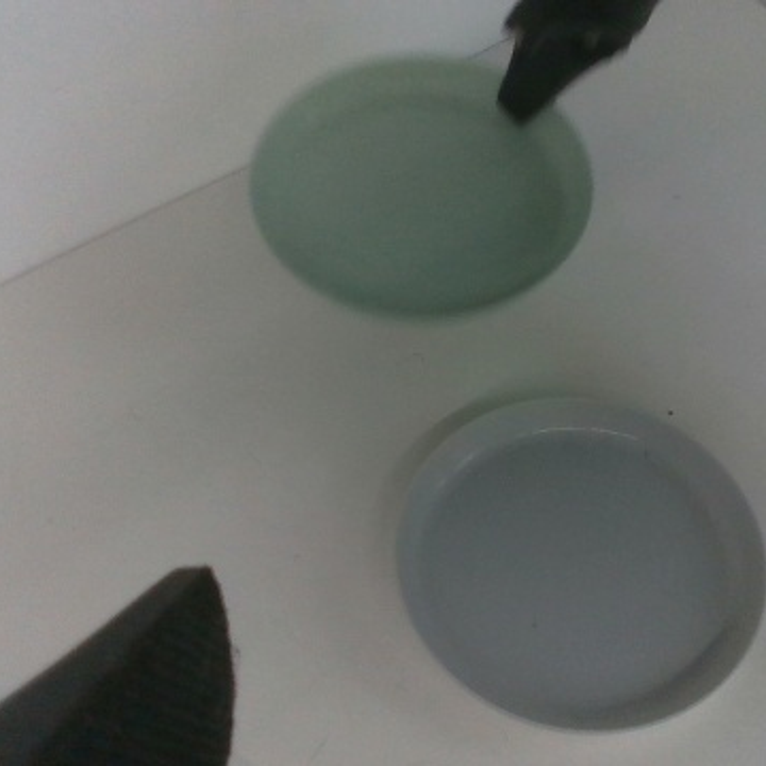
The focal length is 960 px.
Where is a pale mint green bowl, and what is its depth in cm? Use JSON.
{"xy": [424, 201], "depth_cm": 53.6}
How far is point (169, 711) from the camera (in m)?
0.099
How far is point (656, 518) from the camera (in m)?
0.534
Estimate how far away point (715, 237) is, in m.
0.697
